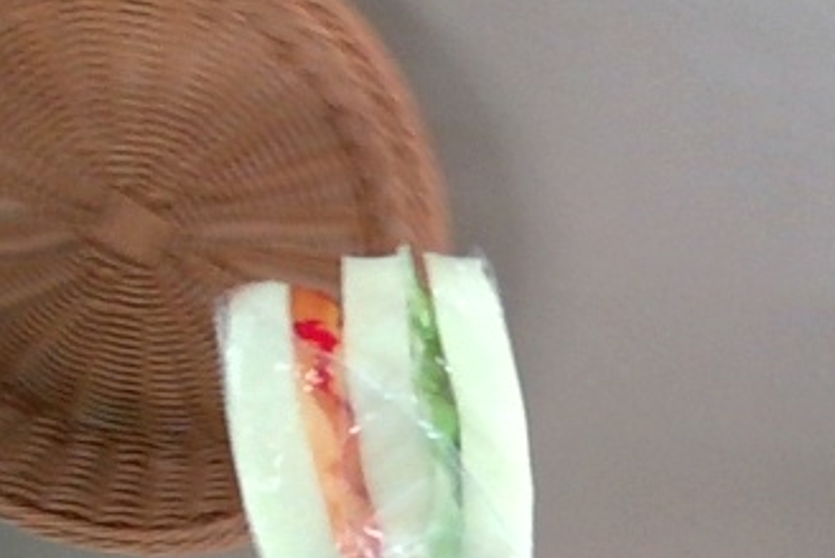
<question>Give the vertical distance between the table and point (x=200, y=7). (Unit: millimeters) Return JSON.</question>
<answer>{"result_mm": 17}</answer>
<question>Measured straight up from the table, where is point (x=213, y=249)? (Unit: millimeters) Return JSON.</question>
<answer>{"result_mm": 17}</answer>
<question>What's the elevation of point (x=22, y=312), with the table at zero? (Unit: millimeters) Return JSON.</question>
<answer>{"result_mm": 16}</answer>
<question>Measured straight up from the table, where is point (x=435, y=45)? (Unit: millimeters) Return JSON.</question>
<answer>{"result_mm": 0}</answer>
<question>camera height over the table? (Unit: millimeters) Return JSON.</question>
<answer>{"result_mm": 463}</answer>
